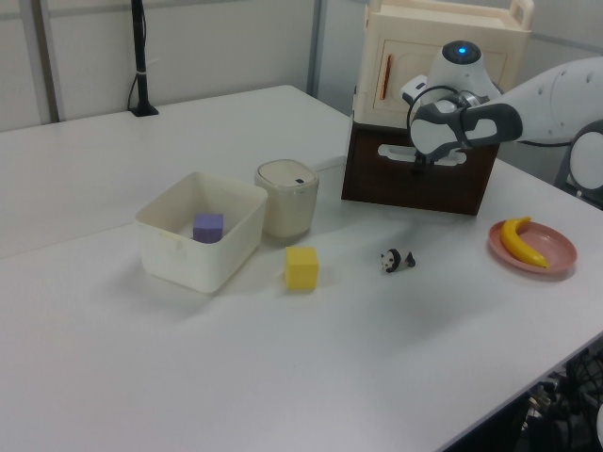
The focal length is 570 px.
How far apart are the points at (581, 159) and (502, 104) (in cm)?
20.7
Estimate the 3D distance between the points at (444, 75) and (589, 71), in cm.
32.1
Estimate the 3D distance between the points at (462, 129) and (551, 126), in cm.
15.0
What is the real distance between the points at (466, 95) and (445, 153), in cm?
11.3
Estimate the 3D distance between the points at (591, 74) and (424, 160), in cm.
50.9
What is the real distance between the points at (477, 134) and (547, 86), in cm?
13.4
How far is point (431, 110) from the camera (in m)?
1.002
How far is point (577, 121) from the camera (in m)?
0.770
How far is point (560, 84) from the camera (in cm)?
78.4
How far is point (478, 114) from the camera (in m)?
0.895
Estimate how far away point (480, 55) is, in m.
1.021
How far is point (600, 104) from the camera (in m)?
0.728
